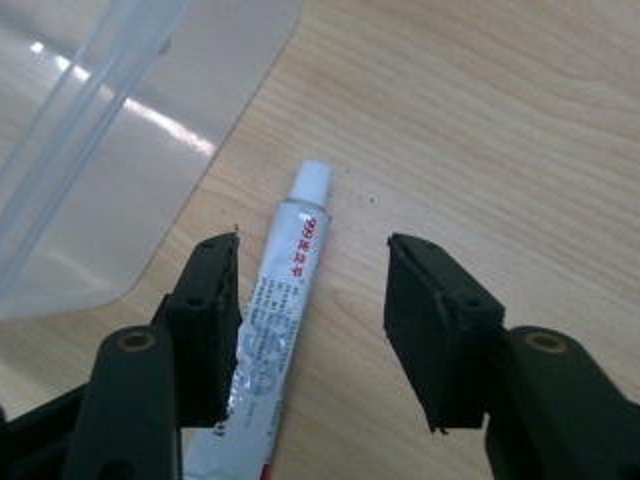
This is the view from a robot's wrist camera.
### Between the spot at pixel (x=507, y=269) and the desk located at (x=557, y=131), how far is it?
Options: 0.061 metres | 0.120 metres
0.061 metres

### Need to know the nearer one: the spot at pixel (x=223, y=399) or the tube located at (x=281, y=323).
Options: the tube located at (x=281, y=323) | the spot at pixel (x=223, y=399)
the spot at pixel (x=223, y=399)

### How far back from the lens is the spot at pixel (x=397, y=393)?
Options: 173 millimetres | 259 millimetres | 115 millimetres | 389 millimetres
173 millimetres

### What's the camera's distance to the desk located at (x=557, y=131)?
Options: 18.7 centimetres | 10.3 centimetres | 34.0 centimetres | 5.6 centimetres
18.7 centimetres

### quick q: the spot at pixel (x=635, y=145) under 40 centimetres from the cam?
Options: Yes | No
Yes

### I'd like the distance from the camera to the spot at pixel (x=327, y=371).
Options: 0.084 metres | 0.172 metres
0.172 metres

